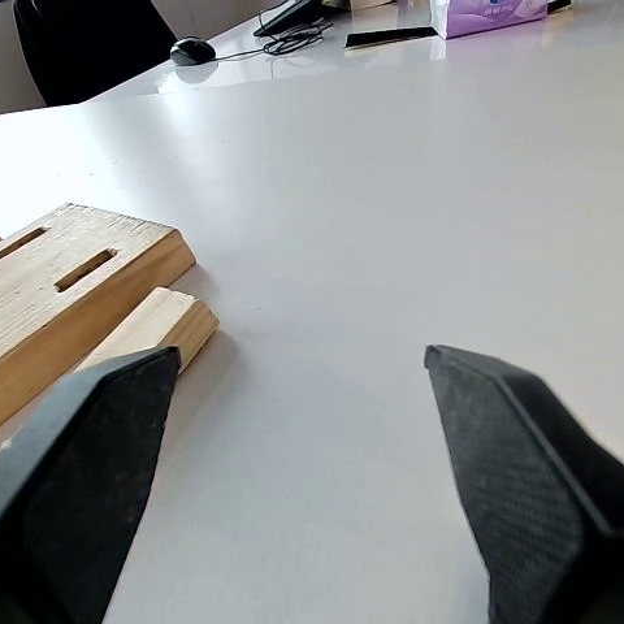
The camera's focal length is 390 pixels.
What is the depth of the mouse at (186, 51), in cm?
77.1
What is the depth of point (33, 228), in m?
0.268
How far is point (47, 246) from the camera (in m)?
0.245
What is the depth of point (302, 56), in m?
0.598
